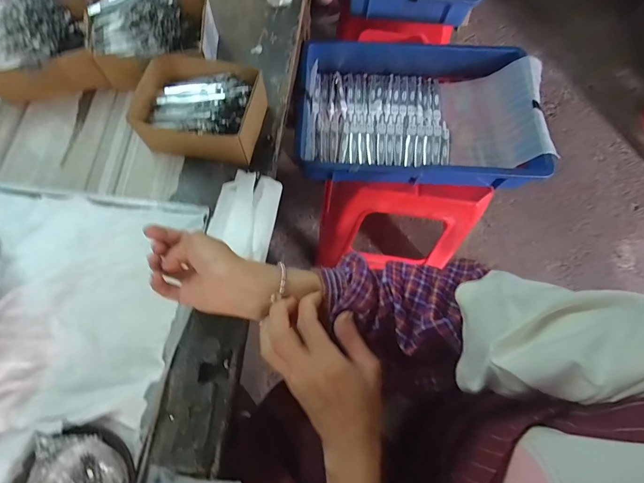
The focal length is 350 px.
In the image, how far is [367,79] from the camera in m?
0.687

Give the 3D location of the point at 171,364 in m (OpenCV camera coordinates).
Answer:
(-0.164, 0.132, 0.385)

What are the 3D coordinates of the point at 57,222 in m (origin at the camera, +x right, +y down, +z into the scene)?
(-0.324, -0.024, 0.416)

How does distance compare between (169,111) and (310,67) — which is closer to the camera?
(169,111)

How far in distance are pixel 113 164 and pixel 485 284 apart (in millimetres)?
472

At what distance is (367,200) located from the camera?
672mm

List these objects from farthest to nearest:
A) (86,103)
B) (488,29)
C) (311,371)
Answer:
1. (488,29)
2. (86,103)
3. (311,371)

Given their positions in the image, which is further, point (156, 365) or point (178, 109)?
point (178, 109)

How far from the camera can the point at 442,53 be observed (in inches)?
26.87

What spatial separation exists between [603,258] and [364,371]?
1062mm

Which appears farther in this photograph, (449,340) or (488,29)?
(488,29)

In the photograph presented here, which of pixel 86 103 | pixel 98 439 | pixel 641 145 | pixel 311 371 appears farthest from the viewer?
pixel 641 145

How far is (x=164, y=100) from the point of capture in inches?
17.55

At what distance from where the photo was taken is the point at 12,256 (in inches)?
15.75

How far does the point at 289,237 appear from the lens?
3.554 feet

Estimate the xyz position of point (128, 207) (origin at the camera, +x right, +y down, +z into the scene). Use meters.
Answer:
(-0.250, -0.045, 0.440)

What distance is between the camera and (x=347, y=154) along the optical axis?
2.088 feet

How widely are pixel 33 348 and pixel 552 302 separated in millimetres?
494

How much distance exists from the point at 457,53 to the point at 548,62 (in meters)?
1.060

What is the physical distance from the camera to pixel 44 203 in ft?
1.406

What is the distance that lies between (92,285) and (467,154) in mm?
629

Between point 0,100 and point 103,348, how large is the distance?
16.07 inches

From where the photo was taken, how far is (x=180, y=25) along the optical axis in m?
0.488
